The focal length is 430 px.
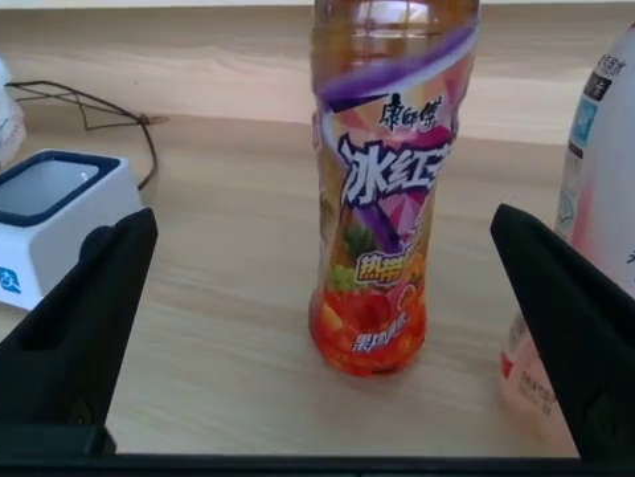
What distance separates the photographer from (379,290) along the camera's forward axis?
199mm

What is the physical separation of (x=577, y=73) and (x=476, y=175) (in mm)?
163

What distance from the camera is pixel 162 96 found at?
674 millimetres

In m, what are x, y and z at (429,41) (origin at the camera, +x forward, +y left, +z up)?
(0.137, -0.034, 0.061)

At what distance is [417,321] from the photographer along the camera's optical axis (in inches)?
8.75

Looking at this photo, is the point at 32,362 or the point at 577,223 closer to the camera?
the point at 32,362

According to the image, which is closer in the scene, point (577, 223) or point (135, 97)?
point (577, 223)

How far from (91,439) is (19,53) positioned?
2.919 ft

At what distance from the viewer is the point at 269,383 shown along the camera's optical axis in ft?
0.78

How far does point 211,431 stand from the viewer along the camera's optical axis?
0.21m

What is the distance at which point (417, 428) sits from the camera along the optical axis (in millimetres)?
215

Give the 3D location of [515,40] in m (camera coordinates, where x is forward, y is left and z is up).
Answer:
(0.476, -0.210, 0.211)

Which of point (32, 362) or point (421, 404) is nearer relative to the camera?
point (32, 362)

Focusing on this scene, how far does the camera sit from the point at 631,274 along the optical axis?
0.15m

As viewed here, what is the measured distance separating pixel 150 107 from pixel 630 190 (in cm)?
68.9

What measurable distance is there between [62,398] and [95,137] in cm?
60.5

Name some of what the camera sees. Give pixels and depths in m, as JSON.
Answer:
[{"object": "white scanner", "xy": [33, 225], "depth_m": 0.261}, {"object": "purple-capped tea bottle", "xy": [384, 199], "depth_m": 0.171}]

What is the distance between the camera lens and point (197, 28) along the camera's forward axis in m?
0.60
